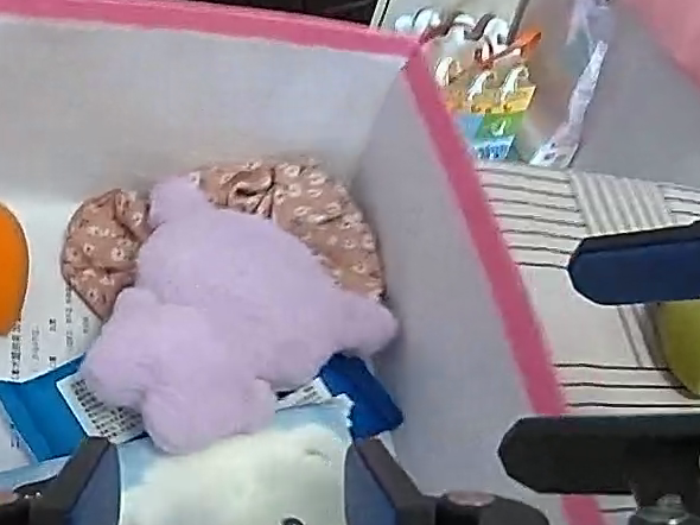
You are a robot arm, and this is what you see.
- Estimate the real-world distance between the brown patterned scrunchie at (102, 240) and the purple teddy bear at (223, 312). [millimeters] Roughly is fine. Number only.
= 81
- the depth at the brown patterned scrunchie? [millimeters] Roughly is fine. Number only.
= 352
